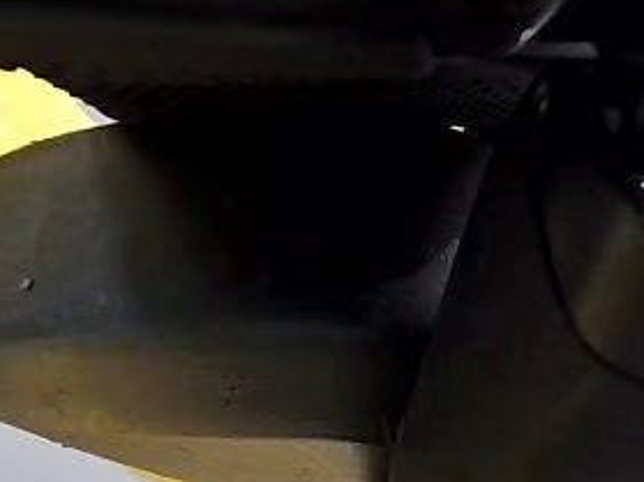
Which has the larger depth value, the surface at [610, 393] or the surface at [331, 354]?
Between the surface at [610, 393] and the surface at [331, 354], the more distant from the lens is the surface at [331, 354].

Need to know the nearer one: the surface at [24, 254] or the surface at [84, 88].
Of the two, the surface at [24, 254] and the surface at [84, 88], the one nearest the camera is the surface at [84, 88].

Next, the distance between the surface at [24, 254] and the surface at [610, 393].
The straight-line distance between the surface at [24, 254] and the surface at [610, 393] is 0.088 metres.

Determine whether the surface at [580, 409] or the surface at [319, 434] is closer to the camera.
The surface at [580, 409] and the surface at [319, 434] differ in depth, and the closer of them is the surface at [580, 409].

